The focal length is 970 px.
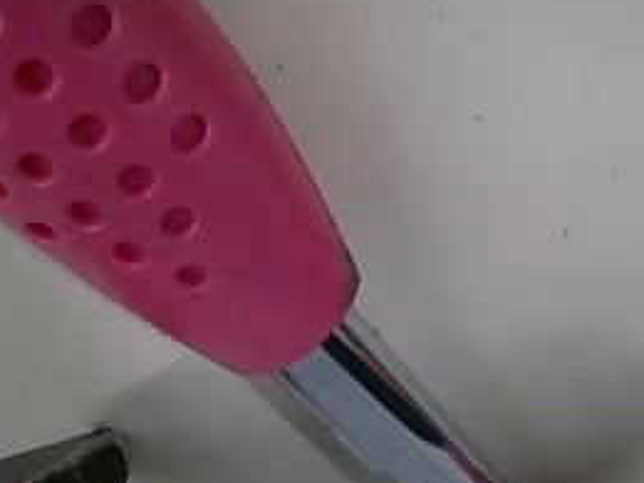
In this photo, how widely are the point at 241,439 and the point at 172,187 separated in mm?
35

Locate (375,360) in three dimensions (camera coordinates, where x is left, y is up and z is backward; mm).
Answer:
(-5, -12, -96)

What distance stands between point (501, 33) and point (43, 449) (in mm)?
59

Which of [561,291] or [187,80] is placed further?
[561,291]

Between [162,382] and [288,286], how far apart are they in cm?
2.1

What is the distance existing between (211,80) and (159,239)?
0.013 meters

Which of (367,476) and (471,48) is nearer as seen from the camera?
(471,48)

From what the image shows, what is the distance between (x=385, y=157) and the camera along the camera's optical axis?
3.45 inches

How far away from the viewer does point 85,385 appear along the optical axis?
9.8 centimetres

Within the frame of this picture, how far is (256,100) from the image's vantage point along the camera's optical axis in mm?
81

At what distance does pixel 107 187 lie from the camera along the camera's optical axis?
7.7 centimetres

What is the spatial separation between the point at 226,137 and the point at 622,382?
53 millimetres

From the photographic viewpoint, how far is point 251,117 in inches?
3.17

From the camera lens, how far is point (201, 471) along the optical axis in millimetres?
105

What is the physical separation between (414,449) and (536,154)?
0.032 metres

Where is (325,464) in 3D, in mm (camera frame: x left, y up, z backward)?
(0, -25, -106)

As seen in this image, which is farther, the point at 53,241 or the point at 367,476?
the point at 367,476

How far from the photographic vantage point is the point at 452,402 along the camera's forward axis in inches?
4.00

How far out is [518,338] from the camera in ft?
0.326

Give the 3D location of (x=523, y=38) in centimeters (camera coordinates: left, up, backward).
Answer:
(-1.7, 1.7, -8.5)

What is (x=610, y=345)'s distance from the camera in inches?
3.99
